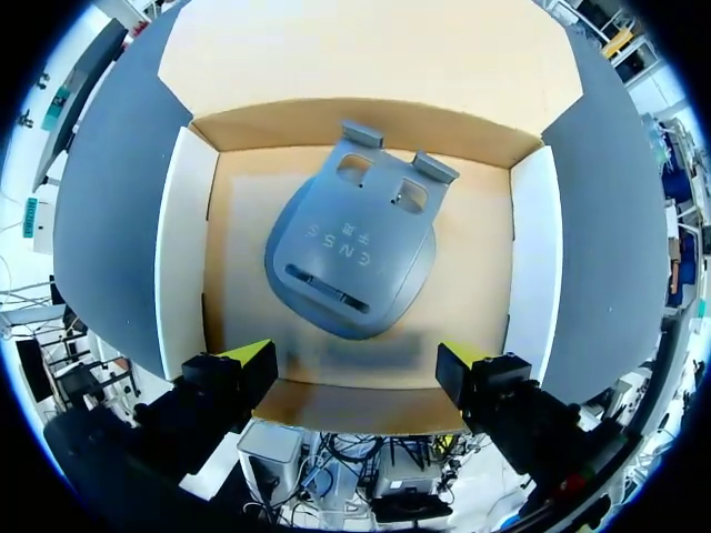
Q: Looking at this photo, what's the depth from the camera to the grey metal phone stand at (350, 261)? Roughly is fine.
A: 4 inches
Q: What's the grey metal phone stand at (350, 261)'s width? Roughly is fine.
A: 3 inches
